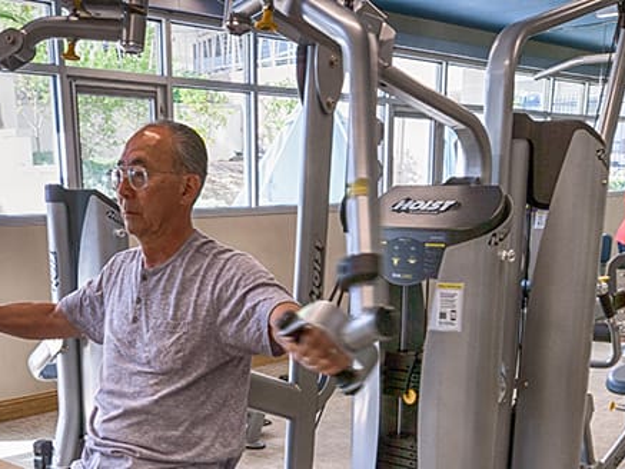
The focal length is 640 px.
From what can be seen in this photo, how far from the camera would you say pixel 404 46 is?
17.4ft

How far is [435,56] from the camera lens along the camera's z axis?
5570mm

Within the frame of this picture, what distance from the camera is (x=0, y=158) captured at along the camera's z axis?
3.77 meters

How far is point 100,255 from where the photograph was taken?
2.46 m

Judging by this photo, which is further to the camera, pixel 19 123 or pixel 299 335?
pixel 19 123

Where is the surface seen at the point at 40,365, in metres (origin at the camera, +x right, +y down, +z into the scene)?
(-1.02, 0.50, 2.57)

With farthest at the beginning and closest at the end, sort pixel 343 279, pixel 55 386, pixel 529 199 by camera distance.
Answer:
pixel 55 386 → pixel 529 199 → pixel 343 279

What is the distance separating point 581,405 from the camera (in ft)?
5.76

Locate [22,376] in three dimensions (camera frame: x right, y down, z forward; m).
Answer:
(-1.63, 0.81, 3.87)

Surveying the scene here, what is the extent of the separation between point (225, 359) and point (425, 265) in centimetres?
53

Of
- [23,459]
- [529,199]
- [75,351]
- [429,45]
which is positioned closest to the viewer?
[529,199]

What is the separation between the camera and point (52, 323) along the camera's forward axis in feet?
5.36

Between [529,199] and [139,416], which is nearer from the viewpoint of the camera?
[139,416]

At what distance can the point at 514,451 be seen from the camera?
182cm

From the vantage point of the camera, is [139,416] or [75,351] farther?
[75,351]

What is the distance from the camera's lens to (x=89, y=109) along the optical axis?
3995 millimetres

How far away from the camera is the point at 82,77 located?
388 centimetres

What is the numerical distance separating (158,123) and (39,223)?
2.72 meters

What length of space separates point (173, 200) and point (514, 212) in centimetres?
88

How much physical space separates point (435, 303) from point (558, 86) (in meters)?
5.35

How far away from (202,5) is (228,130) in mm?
886

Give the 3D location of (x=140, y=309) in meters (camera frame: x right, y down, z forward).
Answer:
(-0.35, 0.16, 1.39)

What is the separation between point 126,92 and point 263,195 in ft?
4.16
